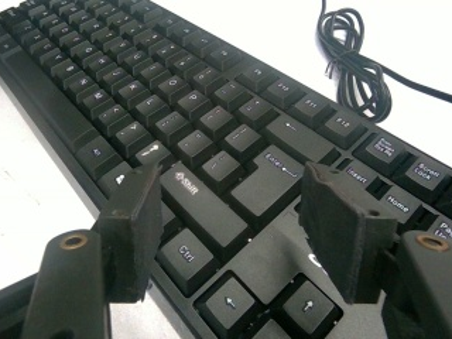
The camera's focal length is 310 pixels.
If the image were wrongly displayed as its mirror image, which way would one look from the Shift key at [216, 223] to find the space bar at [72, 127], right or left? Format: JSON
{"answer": "right"}
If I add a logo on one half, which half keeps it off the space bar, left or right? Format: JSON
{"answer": "right"}
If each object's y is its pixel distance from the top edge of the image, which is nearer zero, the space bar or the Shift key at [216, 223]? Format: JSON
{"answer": "the space bar"}
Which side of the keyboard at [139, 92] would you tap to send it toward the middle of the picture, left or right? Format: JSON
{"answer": "left"}
